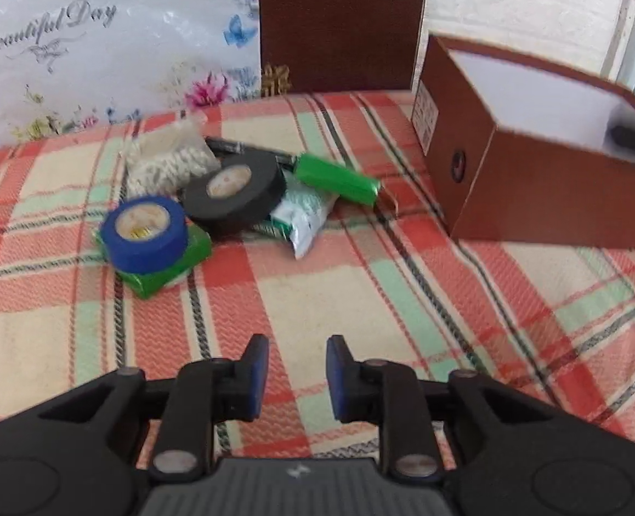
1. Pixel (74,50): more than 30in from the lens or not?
no
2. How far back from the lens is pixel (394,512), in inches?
About 2.0in from the camera.
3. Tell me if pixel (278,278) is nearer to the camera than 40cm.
yes
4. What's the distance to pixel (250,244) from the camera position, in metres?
Around 0.283m.
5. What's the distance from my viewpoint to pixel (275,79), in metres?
The camera is 0.443m from pixel (275,79).
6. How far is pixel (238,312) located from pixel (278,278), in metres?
Roughly 0.037m.
